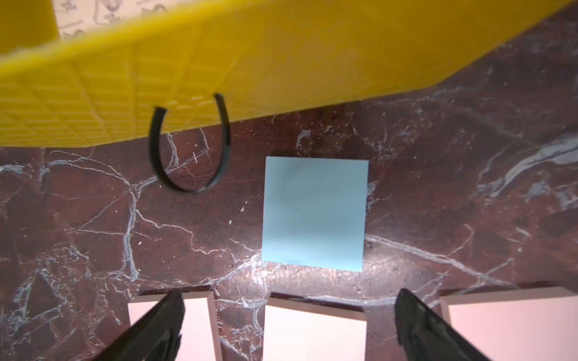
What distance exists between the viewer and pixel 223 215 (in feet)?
0.606

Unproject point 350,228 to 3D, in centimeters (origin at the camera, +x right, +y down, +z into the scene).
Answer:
(4.6, 3.4, 16.2)

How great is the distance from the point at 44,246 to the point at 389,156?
0.336m

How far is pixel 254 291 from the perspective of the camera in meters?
0.183

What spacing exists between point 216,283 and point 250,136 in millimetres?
123

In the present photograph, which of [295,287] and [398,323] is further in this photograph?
[295,287]

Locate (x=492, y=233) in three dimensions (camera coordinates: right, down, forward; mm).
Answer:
(146, 36, 154)

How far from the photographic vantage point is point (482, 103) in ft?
0.499

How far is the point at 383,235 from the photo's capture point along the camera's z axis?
0.166 m

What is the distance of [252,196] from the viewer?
181mm

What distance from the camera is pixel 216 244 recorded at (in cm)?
18.7

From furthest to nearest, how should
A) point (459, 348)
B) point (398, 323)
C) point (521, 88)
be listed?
point (521, 88), point (398, 323), point (459, 348)

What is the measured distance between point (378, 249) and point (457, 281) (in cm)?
5.9

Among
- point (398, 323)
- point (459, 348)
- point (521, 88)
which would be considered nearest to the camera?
point (459, 348)

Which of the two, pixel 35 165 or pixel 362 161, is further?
pixel 35 165

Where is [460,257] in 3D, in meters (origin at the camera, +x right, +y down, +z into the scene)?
(0.126, 0.053, 0.158)

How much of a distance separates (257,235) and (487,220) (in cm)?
17.2

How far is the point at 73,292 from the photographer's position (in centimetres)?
21.1

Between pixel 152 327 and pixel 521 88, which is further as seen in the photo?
pixel 521 88

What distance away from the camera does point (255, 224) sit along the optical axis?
0.594 ft

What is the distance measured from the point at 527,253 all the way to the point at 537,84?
0.360 ft

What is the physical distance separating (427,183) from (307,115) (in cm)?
10.2

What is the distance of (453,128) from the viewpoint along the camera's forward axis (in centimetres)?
15.5
